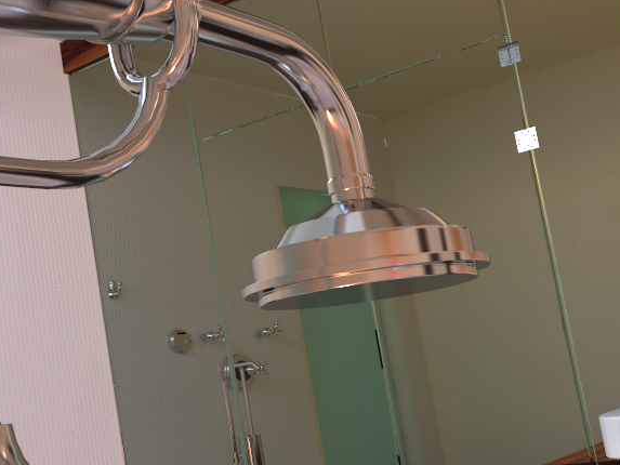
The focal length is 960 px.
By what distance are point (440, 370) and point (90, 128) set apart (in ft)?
6.44

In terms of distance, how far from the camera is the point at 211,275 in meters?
3.72

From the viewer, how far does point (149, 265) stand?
12.9ft

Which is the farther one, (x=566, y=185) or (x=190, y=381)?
(x=190, y=381)

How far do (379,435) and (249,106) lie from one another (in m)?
1.31

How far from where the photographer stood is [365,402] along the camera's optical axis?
326 centimetres

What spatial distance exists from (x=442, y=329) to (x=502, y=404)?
1.04 ft

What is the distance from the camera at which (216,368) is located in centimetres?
369

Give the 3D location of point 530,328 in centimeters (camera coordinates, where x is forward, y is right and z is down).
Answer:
(288, 68, 29)

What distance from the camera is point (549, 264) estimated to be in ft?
9.35

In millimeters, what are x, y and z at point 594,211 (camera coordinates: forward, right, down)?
(2770, 839, -64)

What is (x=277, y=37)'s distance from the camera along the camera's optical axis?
0.87ft

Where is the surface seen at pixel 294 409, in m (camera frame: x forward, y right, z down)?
(3.45, -0.05, 0.64)

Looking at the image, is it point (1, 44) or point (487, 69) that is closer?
point (487, 69)

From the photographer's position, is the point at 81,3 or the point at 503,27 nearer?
the point at 81,3

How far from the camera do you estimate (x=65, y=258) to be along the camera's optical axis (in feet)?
13.2

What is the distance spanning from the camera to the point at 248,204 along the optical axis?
11.9 ft

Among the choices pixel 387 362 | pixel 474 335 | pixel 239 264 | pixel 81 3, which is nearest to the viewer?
pixel 81 3

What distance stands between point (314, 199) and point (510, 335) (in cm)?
90

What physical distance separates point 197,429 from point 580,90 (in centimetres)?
196

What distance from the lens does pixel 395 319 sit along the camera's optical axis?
319cm

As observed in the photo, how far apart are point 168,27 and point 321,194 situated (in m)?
3.18

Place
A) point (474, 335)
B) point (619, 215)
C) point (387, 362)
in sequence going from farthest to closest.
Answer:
point (387, 362) > point (474, 335) > point (619, 215)
